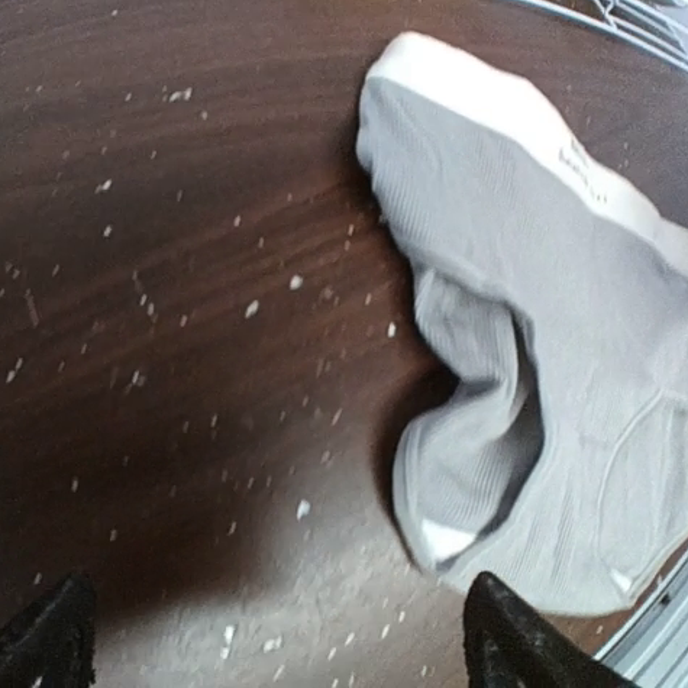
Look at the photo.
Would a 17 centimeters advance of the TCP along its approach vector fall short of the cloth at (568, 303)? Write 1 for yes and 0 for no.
0
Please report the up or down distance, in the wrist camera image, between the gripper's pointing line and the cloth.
Move 2.3 centimeters up.
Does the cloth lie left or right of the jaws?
Right, as far as I can tell.
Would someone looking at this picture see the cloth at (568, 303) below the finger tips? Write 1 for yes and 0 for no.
0.
